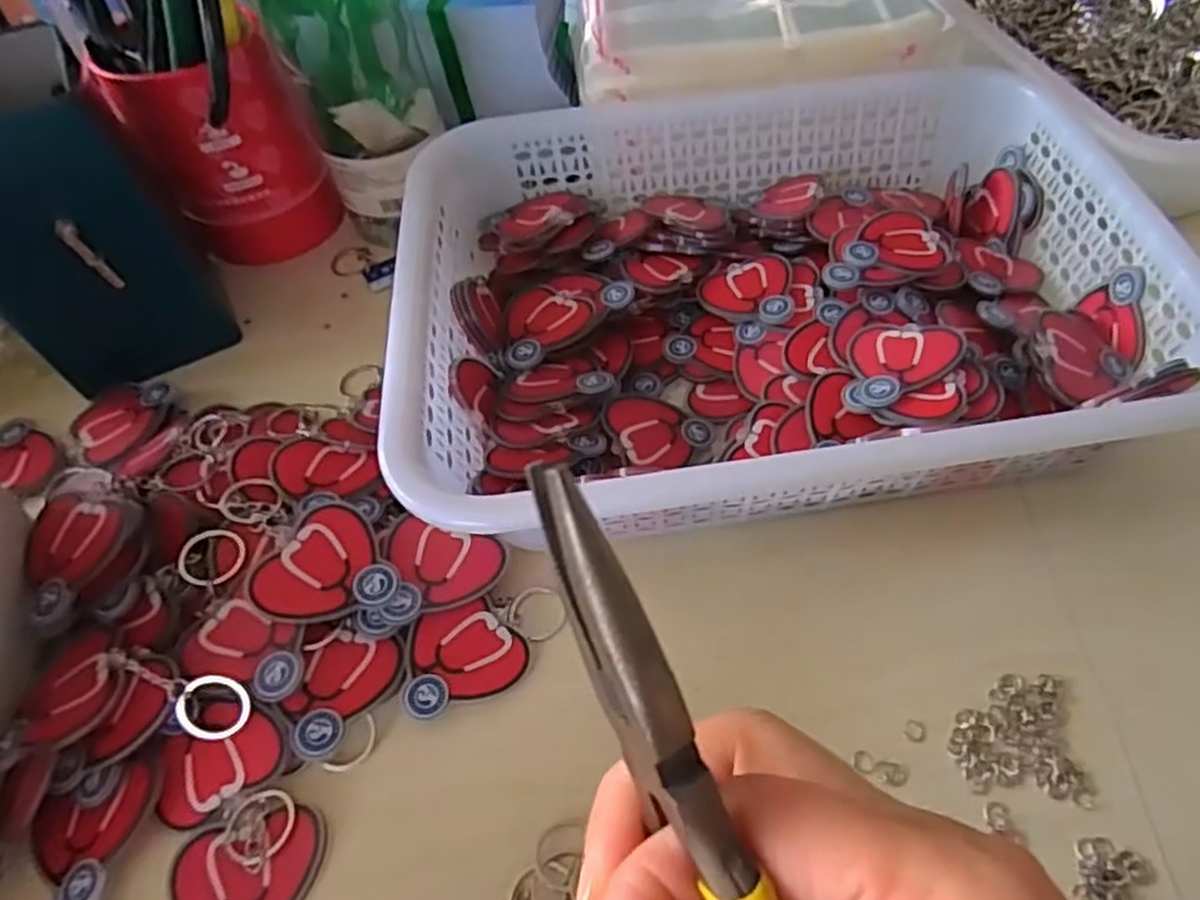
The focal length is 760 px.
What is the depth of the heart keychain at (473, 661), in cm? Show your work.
Endpoints: (404, 685), (563, 627)
Real size ≈ 7.2 cm
Apparent size = √((563 - 404)² + (685 - 627)²) = 169 px
Depth = focal length × real size / apparent size = 760 × 7.2 / 169 = 32.4 cm
